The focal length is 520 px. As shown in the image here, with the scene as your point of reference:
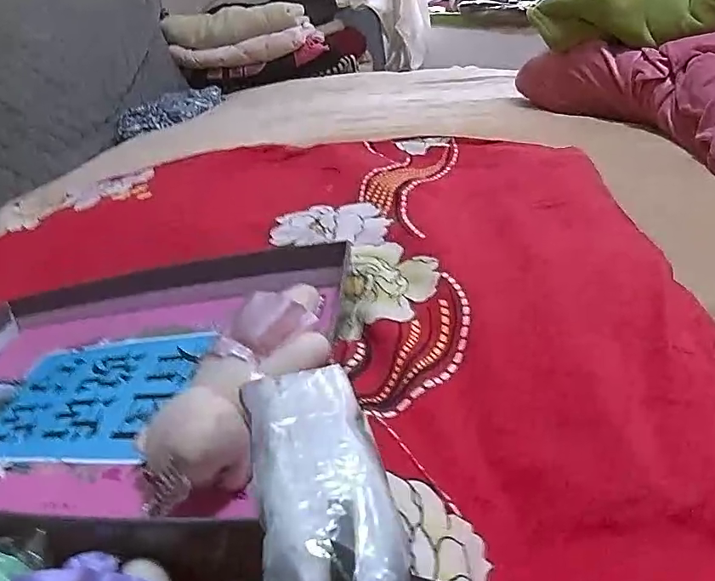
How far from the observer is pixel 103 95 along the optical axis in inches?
49.77

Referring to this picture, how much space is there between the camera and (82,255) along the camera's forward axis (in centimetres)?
48.5

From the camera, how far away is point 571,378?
238mm

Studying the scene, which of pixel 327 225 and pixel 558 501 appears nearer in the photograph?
pixel 558 501

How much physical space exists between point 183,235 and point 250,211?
0.068m

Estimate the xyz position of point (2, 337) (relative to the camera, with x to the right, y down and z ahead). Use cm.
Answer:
(-29.5, 2.4, 36.5)

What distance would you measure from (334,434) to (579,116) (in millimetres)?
933

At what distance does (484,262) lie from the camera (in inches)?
13.69

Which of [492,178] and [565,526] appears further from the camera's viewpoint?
[492,178]

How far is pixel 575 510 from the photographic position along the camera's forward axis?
0.174 m

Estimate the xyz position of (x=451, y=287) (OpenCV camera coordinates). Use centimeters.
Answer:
(5.8, -0.3, 32.0)

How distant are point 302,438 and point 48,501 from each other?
18.6cm

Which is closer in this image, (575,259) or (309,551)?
(309,551)

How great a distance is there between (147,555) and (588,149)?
0.695 m

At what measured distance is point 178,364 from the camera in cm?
28.9

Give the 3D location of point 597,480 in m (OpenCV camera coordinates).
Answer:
(0.098, 0.071, 0.184)

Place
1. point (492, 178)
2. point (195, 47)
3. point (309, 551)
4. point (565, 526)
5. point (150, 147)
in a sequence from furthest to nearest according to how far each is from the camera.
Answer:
1. point (195, 47)
2. point (150, 147)
3. point (492, 178)
4. point (565, 526)
5. point (309, 551)

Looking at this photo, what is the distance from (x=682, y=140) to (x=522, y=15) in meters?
2.175

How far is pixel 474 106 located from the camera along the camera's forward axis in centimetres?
96.5

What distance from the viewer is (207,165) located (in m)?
0.639

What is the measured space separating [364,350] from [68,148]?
1.153 m

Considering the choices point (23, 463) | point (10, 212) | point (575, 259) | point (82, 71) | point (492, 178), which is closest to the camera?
point (23, 463)

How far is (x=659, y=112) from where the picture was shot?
0.733 metres
